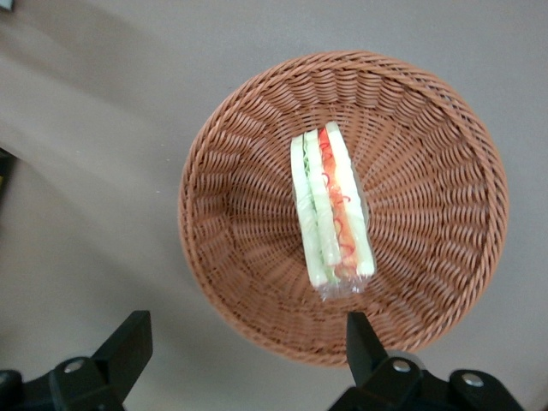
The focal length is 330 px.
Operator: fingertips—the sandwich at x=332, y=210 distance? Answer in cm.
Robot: 11.7 centimetres.
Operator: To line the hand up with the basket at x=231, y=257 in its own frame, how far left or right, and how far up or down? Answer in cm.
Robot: In the gripper frame, pointing the fingers straight at the basket at x=231, y=257 calls for a shift of 3.5 centimetres left and 3.1 centimetres down.
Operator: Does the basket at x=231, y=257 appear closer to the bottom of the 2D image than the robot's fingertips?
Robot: No.
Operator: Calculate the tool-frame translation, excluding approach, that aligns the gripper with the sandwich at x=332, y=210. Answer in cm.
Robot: It's 5.5 centimetres right and 3.7 centimetres up in the gripper's frame.
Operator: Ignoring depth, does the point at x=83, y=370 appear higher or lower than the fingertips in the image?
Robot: The point at x=83, y=370 is lower in the image.
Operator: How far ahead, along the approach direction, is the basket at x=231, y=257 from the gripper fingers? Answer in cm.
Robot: 19.3 centimetres from the fingertips.
